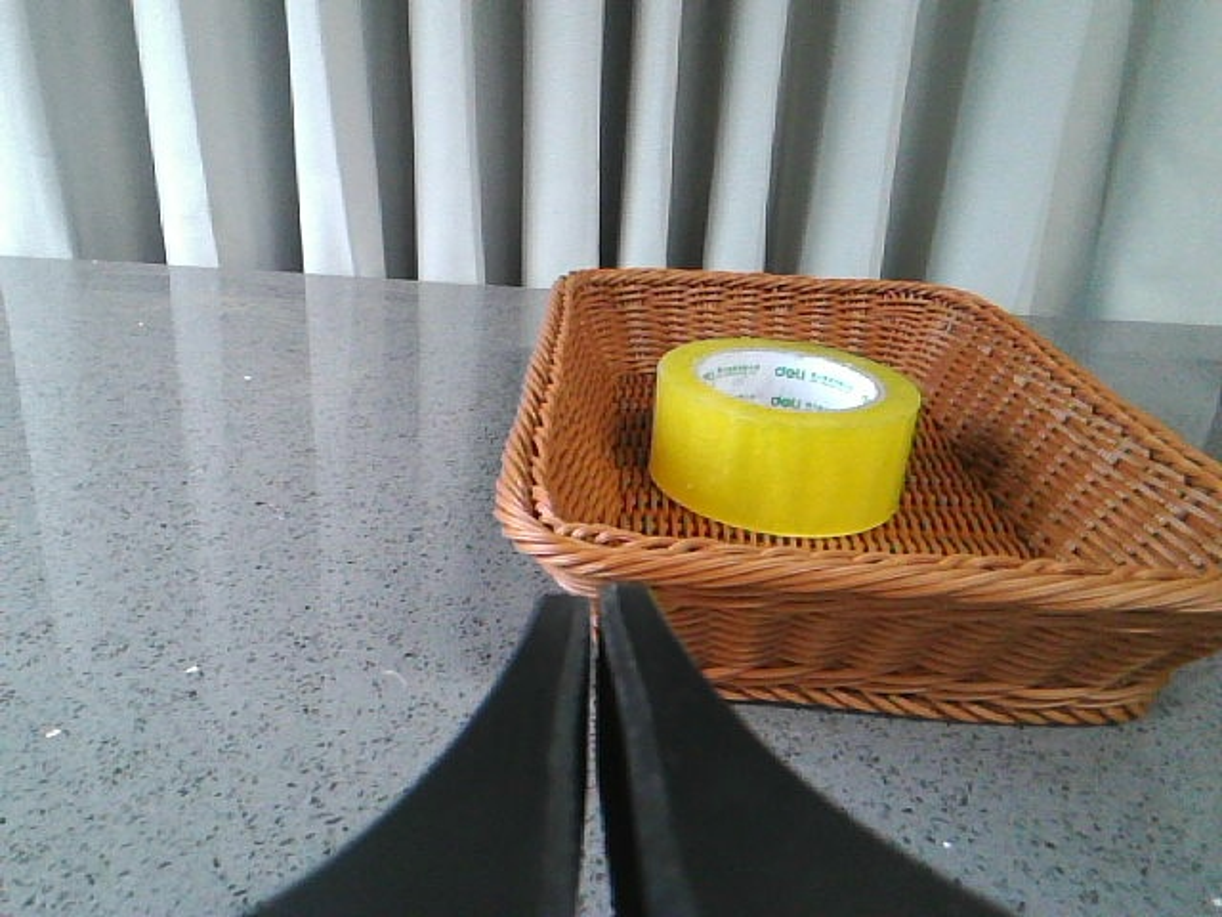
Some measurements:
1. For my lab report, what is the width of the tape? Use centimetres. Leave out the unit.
10.5
